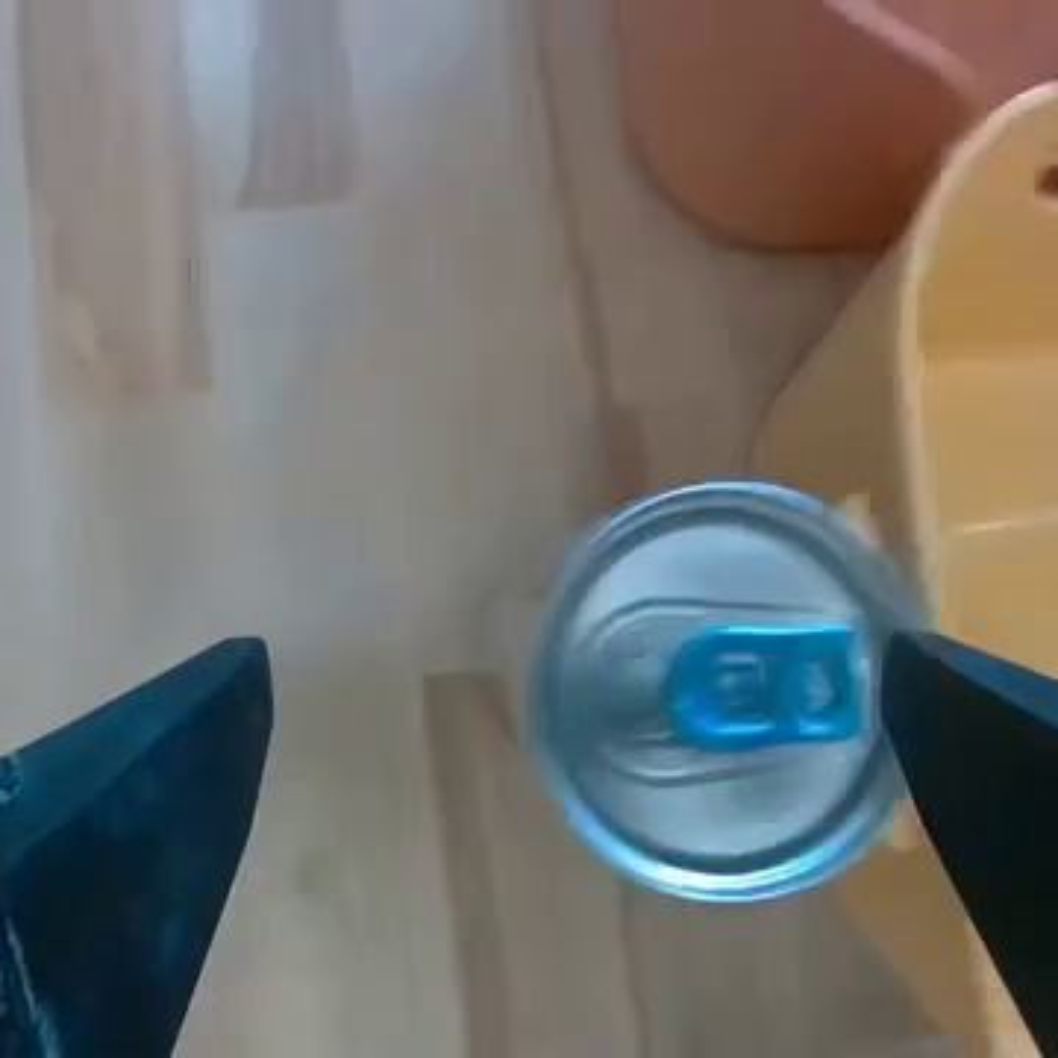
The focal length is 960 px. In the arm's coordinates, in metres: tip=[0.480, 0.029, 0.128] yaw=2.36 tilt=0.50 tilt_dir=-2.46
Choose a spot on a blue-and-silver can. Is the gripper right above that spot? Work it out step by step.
Blue-and-silver can: at (730, 601)
Going straight down, the gripper lands at: (594, 687)
Error right in the image ~ 0.018 m
Error up in the image ~ 0.011 m
Image right, in the arm's axes = (cos(yaw), sin(yaw)) = (cos(2.36), sin(2.36)) = (-0.710, 0.704)
Image up, in the arm's axes = (-sin(yaw), cos(yaw)) = (-0.704, -0.710)
Move = error right * image right + error up * image up = 0.018 * (-0.710, 0.704) + 0.011 * (-0.704, -0.710) = (-0.021, 0.005) m
Target = tip + move = (0.480, 0.029) + (-0.021, 0.005) = (0.459, 0.034) m
Distance to move = sqrt((-0.021)**2 + 0.005**2) = 0.022 m
Lined up (within 0.02 m)? 0.022 >= 0.02, so no
